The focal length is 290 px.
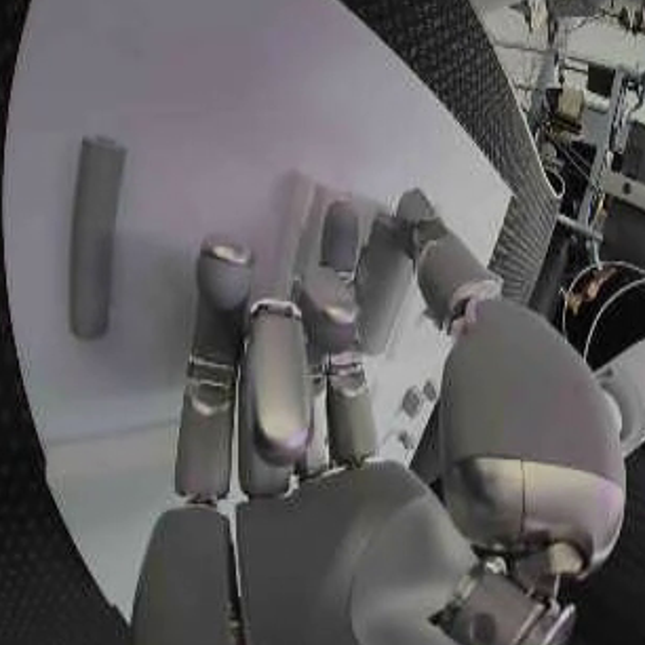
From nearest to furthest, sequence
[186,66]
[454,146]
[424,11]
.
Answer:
1. [186,66]
2. [424,11]
3. [454,146]

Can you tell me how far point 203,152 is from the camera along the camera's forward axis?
0.093 m

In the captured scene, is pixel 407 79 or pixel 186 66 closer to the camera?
pixel 186 66

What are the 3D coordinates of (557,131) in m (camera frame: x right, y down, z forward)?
(1.159, -0.778, 0.956)

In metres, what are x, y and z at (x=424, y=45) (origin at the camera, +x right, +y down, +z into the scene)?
(0.054, -0.131, 0.126)

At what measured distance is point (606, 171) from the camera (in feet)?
2.265

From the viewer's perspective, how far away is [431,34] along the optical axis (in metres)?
0.124

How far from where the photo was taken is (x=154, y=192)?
0.089m

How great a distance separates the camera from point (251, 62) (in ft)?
0.287

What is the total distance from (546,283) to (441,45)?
134.5cm

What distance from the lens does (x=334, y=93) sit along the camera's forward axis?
0.362 feet

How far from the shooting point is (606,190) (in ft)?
2.287

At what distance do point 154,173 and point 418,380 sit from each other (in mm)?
268

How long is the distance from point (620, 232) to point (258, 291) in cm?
140.5

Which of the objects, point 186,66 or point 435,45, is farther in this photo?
point 435,45

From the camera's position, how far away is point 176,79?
77 mm

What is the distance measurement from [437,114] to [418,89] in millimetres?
25

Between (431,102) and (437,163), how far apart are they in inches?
1.39

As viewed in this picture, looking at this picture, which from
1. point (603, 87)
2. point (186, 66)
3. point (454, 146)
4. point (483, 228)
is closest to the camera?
point (186, 66)

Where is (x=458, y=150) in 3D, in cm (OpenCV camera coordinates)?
(9.7, -10.2, 17.5)

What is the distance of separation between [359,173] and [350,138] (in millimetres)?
16

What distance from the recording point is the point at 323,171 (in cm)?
12.5
